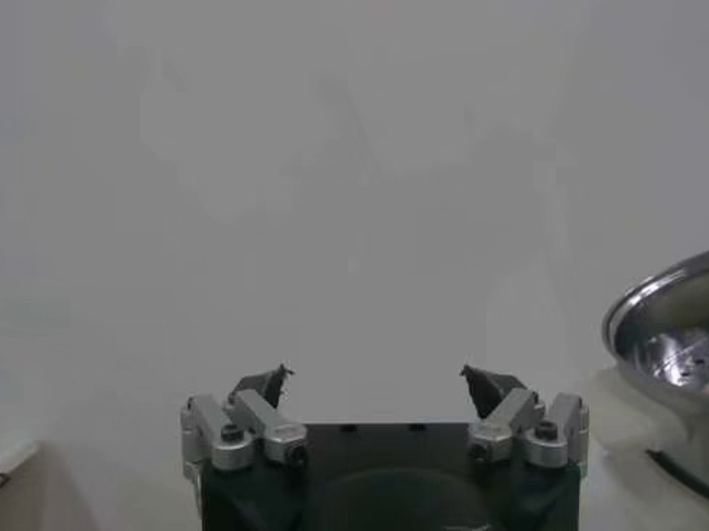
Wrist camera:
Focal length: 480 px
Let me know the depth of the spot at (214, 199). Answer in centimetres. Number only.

58.3

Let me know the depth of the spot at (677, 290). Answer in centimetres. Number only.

41.0

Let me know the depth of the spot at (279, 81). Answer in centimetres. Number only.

55.9

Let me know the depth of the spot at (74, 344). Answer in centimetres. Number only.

61.1

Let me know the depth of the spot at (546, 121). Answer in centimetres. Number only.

56.1

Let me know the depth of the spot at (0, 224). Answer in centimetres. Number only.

58.5

